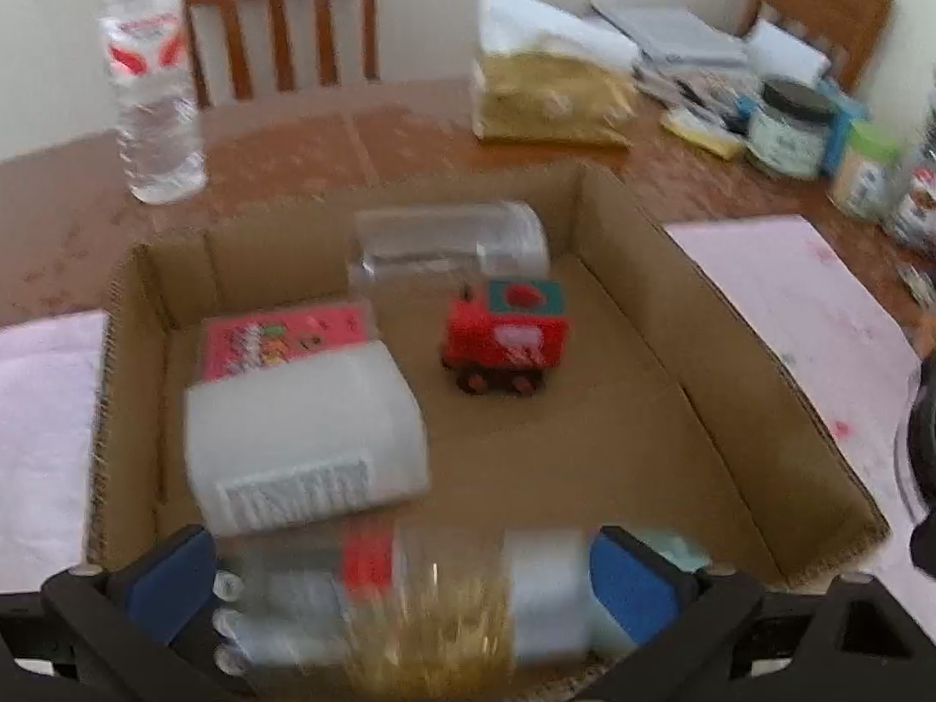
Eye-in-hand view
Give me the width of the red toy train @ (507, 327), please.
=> around 5.1 centimetres
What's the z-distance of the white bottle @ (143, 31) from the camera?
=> around 34.5 centimetres
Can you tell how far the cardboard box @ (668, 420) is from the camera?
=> around 27.5 centimetres
